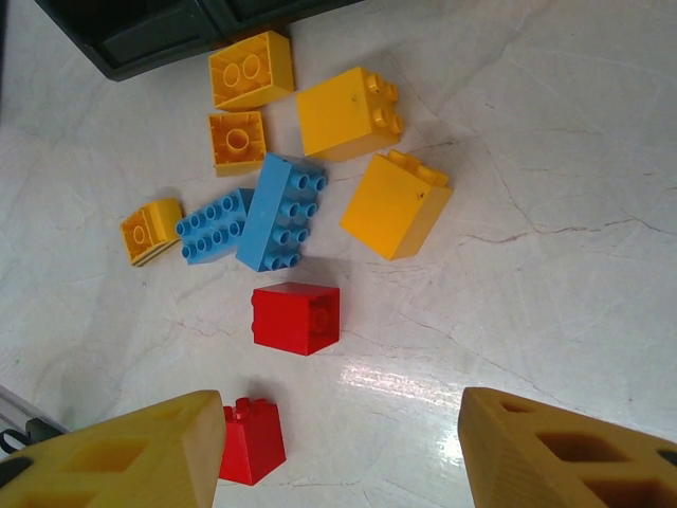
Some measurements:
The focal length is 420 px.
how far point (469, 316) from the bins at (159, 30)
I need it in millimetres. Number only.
244
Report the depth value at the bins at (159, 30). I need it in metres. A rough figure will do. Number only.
0.25
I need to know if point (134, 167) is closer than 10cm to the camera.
no
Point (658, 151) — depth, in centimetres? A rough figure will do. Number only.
16
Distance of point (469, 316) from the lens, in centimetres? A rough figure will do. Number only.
20
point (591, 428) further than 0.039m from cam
yes
